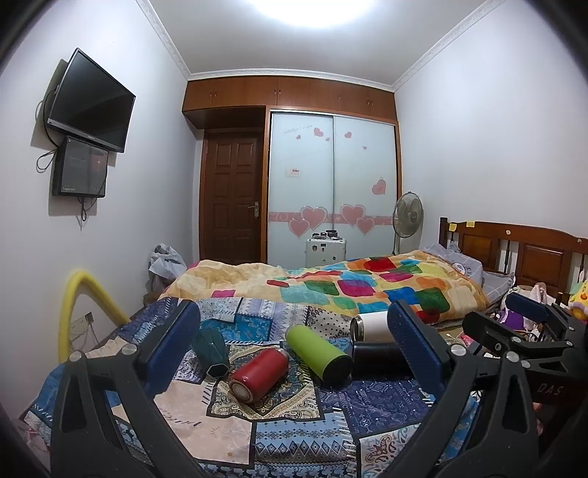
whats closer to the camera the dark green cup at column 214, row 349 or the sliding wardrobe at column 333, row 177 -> the dark green cup
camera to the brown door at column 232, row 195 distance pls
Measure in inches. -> approx. 111.8in
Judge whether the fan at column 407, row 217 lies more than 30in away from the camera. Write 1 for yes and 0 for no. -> 1
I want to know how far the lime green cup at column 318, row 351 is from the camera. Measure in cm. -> approx. 37.0cm
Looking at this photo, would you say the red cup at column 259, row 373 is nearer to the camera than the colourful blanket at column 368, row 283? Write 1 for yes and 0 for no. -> 1
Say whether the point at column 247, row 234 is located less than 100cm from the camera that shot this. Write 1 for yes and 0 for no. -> 0
